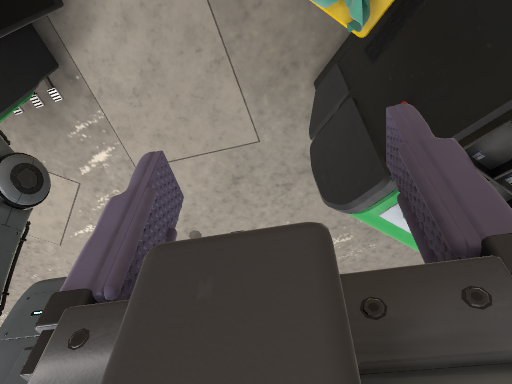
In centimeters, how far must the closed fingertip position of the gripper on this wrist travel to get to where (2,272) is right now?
59.3

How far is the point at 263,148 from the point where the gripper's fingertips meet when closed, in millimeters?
1846

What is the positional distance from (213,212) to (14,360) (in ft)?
6.158

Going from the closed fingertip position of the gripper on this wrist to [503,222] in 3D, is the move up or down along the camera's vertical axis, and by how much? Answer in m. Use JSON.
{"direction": "down", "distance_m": 0.023}

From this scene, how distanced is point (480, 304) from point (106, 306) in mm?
76

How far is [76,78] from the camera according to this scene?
69.30 inches

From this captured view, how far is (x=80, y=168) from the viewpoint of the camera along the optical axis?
6.913 ft

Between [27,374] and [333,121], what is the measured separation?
132.2 cm

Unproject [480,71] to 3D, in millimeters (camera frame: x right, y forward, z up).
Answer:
(501, 791, 269)

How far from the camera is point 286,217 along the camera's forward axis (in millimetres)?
2315

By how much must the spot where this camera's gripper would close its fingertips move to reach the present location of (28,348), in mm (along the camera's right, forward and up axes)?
(-260, 235, -189)

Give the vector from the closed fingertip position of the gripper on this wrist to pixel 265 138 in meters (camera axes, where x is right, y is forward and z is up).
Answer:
(0.044, 1.791, 0.278)

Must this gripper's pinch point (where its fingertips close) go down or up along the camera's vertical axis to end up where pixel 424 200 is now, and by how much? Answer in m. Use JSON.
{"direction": "down", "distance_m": 0.018}

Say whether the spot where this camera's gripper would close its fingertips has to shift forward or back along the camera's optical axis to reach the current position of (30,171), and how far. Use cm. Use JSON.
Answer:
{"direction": "forward", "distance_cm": 45.6}

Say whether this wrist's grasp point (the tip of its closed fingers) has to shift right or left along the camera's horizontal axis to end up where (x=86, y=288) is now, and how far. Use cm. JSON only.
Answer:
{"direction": "left", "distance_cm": 5.6}

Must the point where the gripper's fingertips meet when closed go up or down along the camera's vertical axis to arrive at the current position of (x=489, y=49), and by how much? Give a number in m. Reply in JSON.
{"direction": "up", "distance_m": 0.305}

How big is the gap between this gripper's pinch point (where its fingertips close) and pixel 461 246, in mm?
88

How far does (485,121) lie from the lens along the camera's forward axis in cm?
72.6

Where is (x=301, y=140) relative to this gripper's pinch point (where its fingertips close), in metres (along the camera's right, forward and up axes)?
(0.242, 1.793, 0.268)

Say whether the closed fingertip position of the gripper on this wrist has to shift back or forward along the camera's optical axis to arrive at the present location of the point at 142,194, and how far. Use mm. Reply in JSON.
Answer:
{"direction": "back", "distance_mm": 25}
